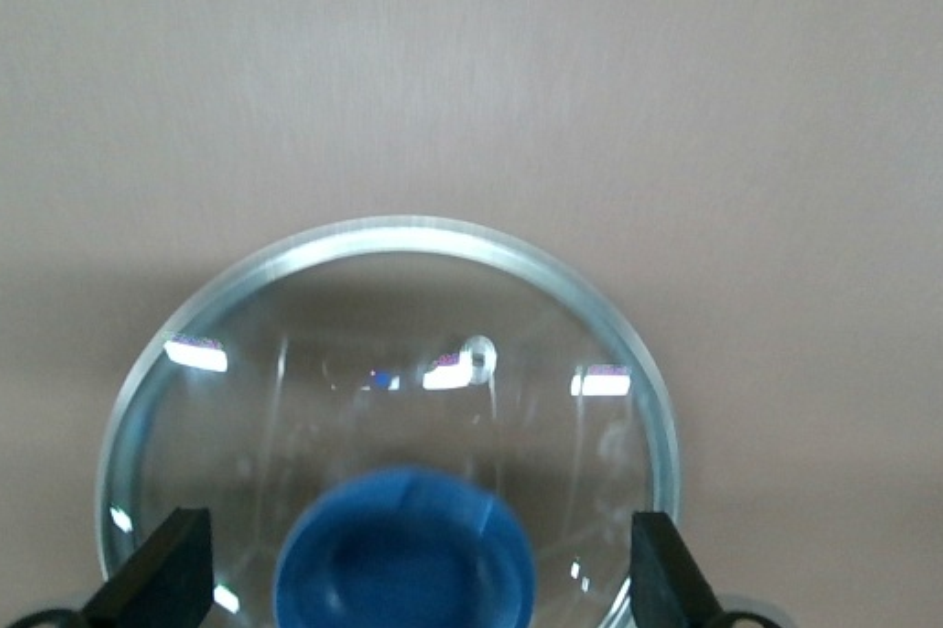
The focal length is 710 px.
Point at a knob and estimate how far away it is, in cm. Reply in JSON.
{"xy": [405, 575], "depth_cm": 17.7}
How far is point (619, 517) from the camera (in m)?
0.226
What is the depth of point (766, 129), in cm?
22.0
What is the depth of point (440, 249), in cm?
21.1
